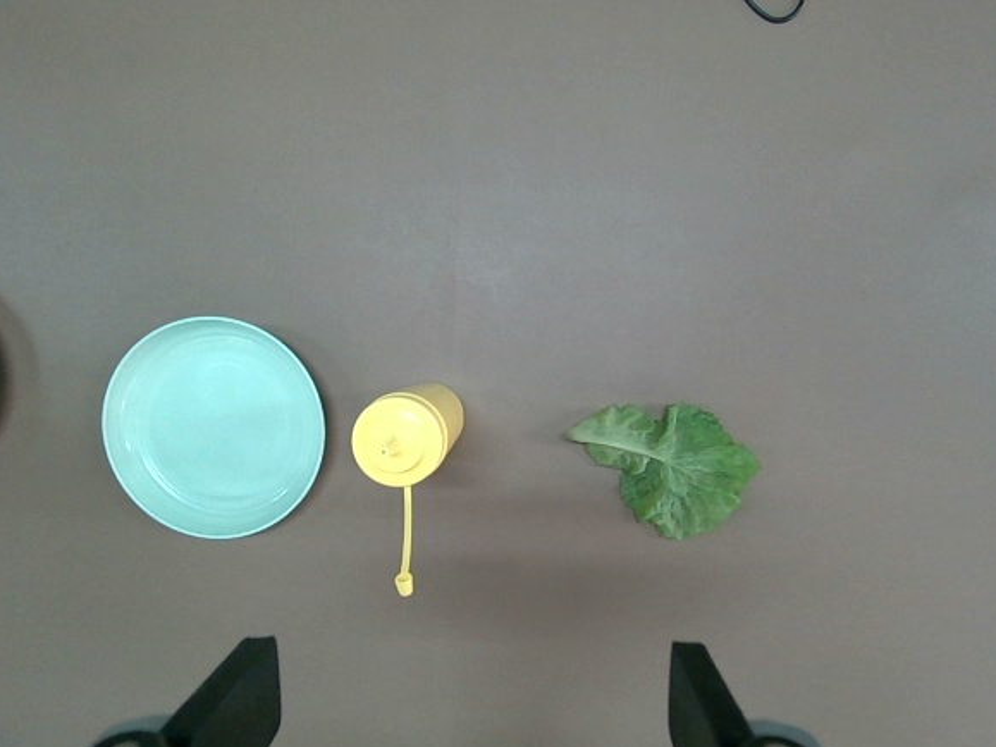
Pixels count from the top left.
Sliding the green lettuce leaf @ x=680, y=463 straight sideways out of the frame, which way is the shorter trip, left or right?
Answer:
Right.
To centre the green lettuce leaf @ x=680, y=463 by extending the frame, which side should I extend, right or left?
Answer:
Right.
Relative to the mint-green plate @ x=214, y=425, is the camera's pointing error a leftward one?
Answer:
No.
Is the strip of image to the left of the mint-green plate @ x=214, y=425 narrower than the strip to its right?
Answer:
Yes.
